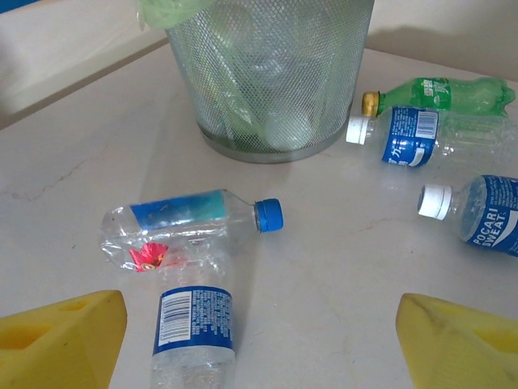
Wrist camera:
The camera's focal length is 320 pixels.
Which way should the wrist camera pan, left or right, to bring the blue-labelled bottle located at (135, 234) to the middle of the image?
left

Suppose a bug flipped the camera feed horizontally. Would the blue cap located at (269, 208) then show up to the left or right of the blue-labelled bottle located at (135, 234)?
left

